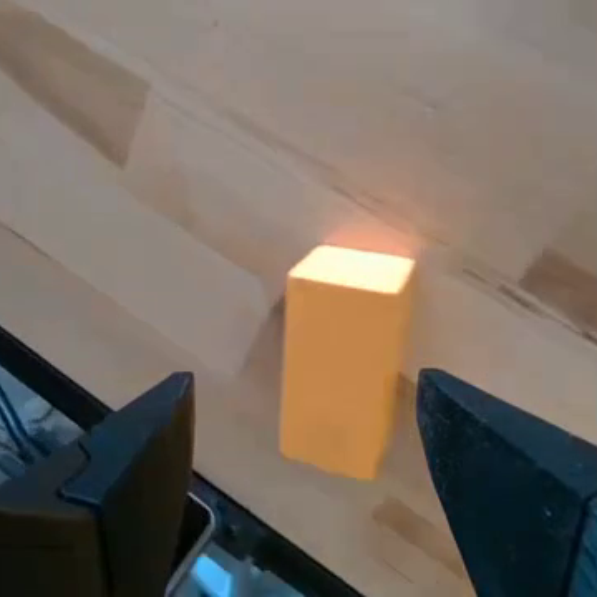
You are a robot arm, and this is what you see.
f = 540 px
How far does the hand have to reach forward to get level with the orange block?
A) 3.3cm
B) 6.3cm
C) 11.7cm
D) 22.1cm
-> A
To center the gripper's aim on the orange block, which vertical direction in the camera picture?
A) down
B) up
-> B
